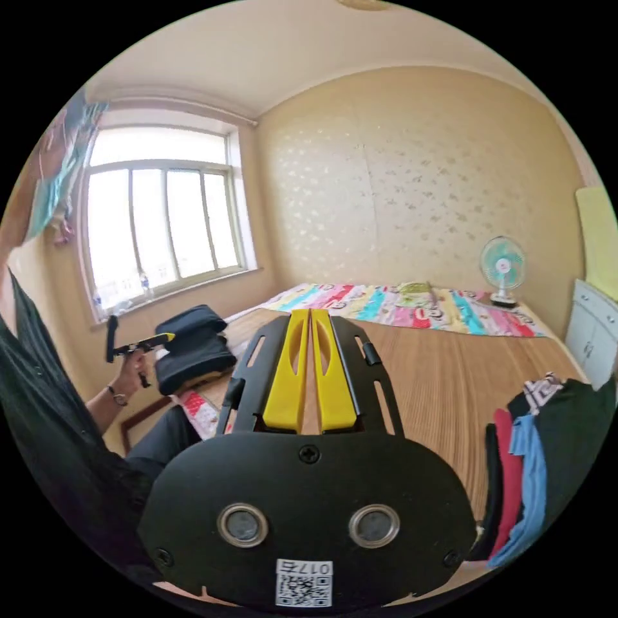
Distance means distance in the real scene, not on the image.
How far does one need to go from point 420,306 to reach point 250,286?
1.924 metres

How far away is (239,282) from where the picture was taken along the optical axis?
2108 mm

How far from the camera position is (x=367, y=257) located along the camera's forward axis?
1724mm

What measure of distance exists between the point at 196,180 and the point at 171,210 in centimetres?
54.0

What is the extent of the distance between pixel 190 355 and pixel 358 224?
177.4 centimetres

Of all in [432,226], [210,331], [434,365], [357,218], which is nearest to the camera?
[434,365]

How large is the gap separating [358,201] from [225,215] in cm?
171.3

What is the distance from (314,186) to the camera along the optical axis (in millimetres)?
1710

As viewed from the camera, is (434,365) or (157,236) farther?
(157,236)

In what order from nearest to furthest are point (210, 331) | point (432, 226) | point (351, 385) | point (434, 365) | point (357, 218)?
point (351, 385)
point (434, 365)
point (210, 331)
point (432, 226)
point (357, 218)

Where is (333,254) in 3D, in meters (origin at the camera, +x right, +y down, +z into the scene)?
(0.270, -0.691, 1.943)

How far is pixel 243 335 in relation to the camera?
116.1 centimetres

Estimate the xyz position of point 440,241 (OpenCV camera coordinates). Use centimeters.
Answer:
(112.7, -64.7, 123.2)

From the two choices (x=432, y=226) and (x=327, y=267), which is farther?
(x=327, y=267)

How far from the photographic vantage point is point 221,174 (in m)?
1.834

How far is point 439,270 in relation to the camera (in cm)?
133.2

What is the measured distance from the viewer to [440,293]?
1.286 meters

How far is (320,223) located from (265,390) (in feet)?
6.897

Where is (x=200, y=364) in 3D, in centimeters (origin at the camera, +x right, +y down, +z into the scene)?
(-48.6, 21.3, 69.7)

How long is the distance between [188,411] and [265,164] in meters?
2.801

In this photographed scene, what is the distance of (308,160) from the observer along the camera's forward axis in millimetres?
1601

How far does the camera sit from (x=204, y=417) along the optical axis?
20.37 inches

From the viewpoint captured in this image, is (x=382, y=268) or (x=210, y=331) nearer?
(x=210, y=331)
